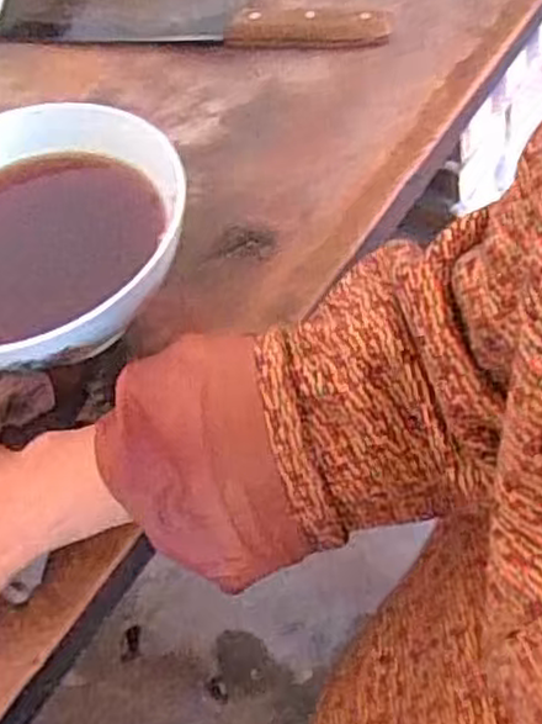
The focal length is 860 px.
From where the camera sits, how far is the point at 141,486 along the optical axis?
0.39 metres

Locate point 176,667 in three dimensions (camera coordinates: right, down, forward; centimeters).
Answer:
(-10.1, 33.2, 99.7)

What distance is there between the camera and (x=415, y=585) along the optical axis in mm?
483

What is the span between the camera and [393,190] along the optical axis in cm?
54.6

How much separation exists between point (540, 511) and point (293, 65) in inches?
17.02

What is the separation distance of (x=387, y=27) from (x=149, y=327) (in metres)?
0.29

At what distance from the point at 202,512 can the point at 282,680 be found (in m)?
0.67

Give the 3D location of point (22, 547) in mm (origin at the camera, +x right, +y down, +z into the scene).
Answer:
(-106, 78, 390)

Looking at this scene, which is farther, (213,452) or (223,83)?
(223,83)

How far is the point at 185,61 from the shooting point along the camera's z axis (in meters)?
0.62

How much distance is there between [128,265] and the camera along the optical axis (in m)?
0.52

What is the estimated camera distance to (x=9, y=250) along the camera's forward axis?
1.788 ft

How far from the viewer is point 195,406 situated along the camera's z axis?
1.275ft

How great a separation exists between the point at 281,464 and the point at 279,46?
37.0 centimetres

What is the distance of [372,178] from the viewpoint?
21.79 inches

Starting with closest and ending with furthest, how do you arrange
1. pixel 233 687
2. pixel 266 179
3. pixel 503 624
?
1. pixel 503 624
2. pixel 266 179
3. pixel 233 687

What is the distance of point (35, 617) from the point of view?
439mm

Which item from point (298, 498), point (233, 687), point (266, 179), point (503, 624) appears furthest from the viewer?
point (233, 687)

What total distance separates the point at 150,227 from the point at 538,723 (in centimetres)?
32.8

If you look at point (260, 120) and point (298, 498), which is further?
point (260, 120)

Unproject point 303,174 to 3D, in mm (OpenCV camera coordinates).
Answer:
(22, -125, 564)

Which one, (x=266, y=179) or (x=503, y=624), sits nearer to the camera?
(x=503, y=624)

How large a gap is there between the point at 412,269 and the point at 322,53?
1.059 ft
